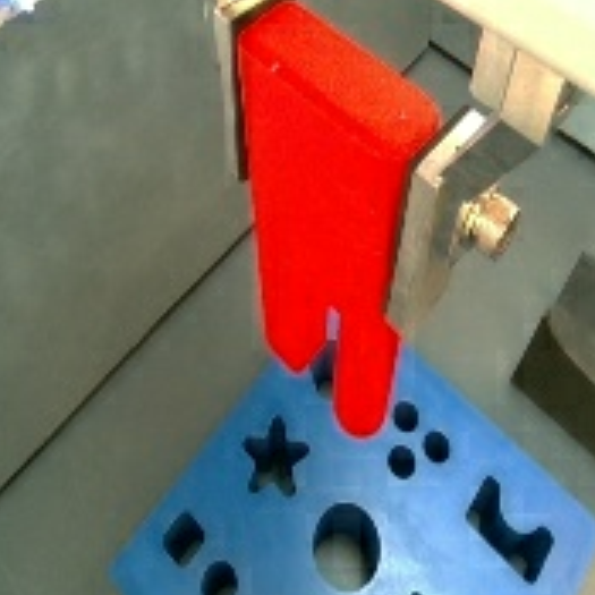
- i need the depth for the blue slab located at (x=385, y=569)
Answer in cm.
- 32.8 centimetres.
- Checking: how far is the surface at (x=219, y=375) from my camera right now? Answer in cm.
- Looks like 44.6 centimetres.
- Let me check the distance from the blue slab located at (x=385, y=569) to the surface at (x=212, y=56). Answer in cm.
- Around 35.2 centimetres, point to point.
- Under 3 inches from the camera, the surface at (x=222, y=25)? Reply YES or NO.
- NO.
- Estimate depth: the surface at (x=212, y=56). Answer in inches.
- It's about 18.9 inches away.
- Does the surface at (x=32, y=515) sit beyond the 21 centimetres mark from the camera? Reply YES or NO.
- YES.
